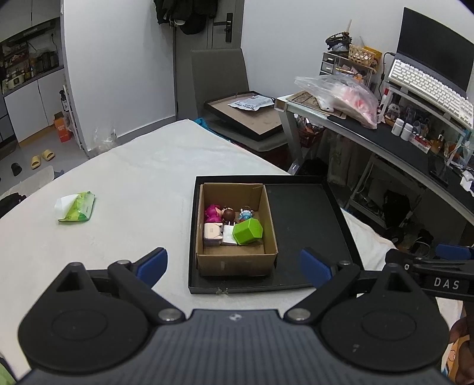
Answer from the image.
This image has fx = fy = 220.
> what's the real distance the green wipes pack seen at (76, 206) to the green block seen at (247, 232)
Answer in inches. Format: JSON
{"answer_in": 18.1}
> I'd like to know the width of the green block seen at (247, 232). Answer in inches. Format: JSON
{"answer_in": 2.5}
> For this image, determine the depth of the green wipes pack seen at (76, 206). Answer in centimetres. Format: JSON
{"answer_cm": 48.6}
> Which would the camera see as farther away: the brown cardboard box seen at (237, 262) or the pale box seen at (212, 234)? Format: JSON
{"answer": "pale box"}
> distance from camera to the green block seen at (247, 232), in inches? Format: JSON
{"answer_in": 17.7}
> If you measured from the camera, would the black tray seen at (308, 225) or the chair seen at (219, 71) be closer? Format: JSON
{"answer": "black tray"}
